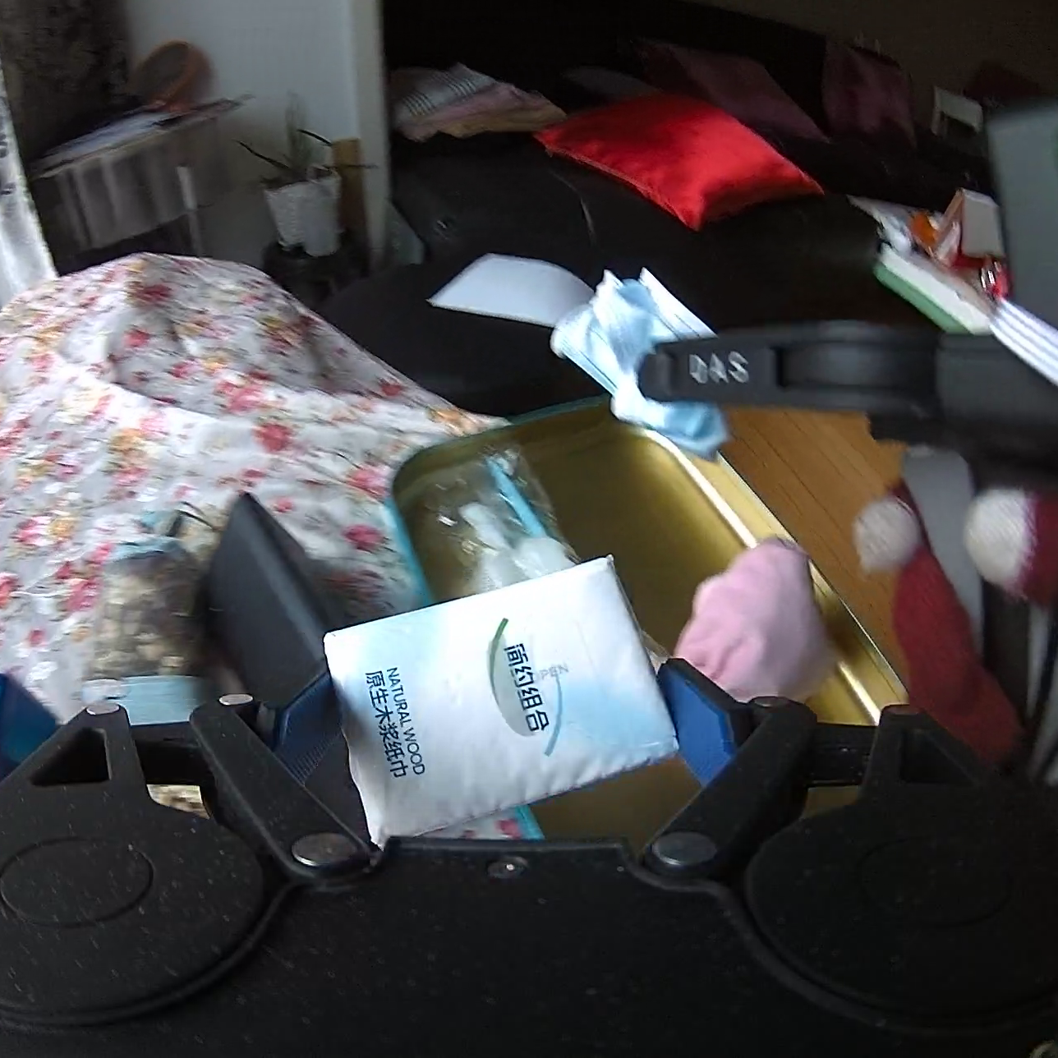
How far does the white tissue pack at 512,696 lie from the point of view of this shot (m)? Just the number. 0.122
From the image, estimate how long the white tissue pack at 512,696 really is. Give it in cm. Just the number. 6.5
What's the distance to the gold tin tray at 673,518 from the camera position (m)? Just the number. 0.370
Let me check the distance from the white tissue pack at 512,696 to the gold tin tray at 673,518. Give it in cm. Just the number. 27.0
